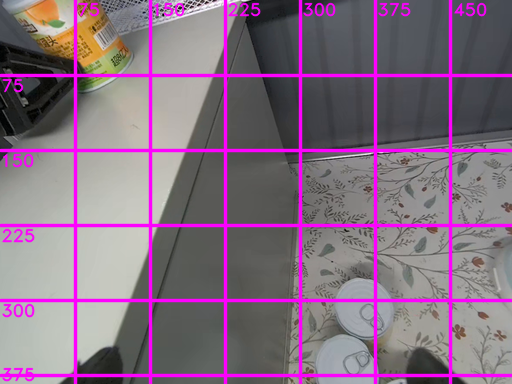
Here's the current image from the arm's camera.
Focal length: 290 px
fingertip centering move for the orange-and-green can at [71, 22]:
0.18 m left, 0.10 m up
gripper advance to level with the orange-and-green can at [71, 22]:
0.25 m
